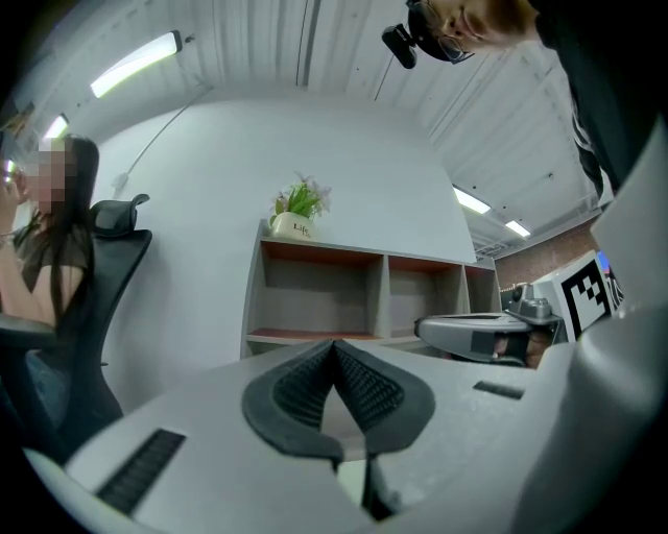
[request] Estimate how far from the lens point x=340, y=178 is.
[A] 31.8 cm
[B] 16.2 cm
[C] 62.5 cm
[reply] C
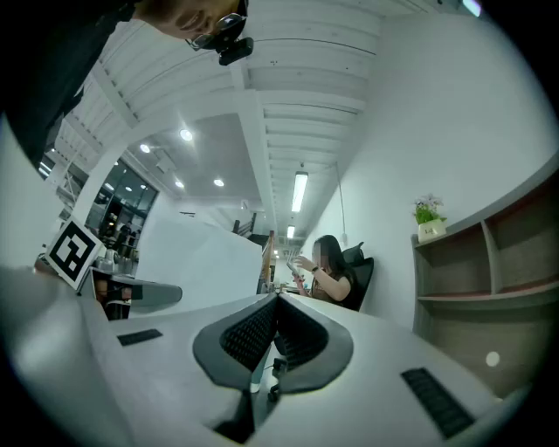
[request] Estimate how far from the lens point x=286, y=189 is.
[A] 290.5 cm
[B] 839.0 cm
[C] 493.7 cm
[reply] A
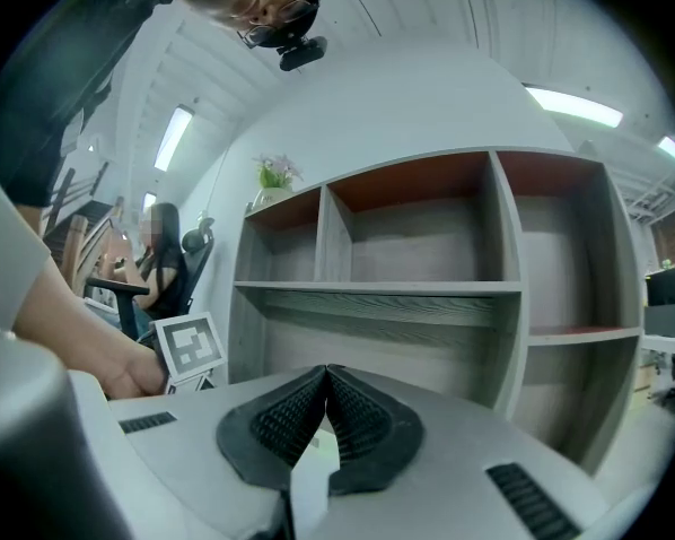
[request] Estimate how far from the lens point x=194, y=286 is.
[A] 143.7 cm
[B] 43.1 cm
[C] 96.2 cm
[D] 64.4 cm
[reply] D
